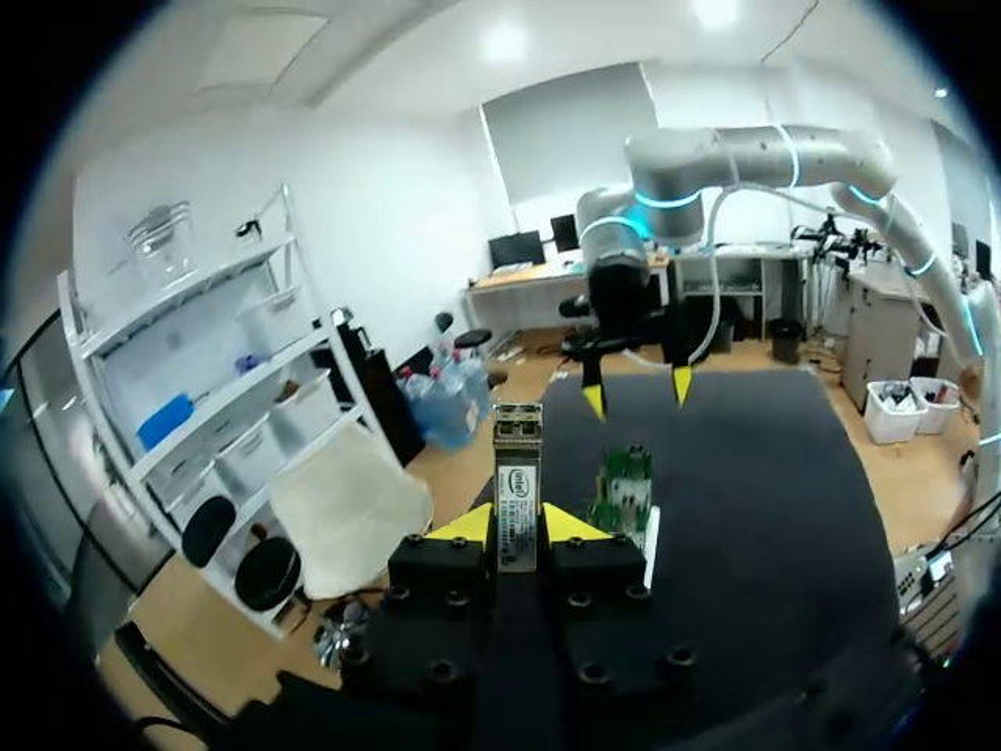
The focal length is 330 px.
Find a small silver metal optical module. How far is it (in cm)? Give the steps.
Location: (516, 490)
Endpoints: (495, 488), (540, 488)
Span in the image = 540 - 495 = 45 px
True span ≈ 1.6 cm
Distance = focal length * true span / span in the image = 330 * 1.6 / 45 = 11.7 cm
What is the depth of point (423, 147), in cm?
234.1
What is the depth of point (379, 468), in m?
1.139
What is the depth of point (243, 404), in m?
1.250
